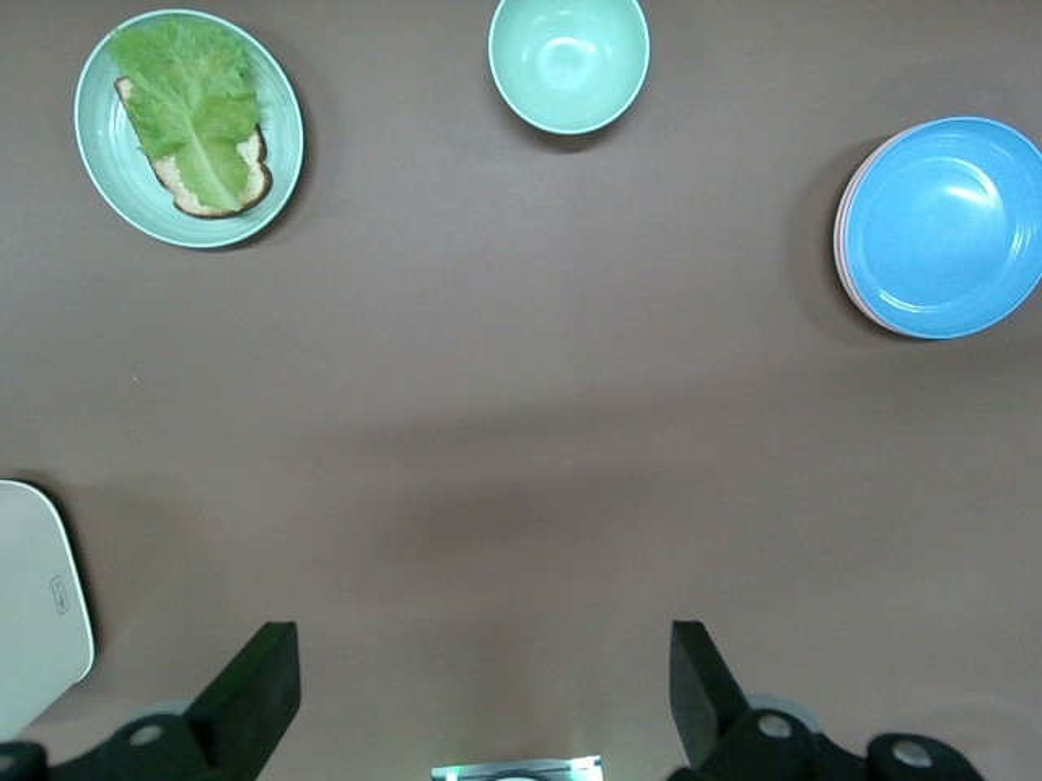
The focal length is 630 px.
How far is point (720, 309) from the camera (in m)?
0.614
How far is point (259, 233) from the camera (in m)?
0.592
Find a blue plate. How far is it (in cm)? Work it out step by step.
Position in the image: (941, 251)
Edges: (941, 121), (941, 337)
Apparent size = 337 − 121 = 216 px
True size ≈ 19.7 cm
Distance = focal length × true size / apparent size = 630 × 19.7 / 216 = 57.5 cm
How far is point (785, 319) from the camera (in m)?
0.617
